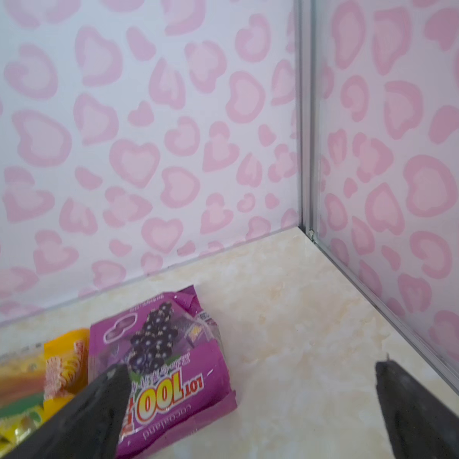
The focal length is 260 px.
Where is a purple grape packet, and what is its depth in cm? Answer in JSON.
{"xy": [163, 337], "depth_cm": 28.1}
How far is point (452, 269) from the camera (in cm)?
30.5
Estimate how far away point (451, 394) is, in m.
0.269
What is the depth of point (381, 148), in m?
0.354
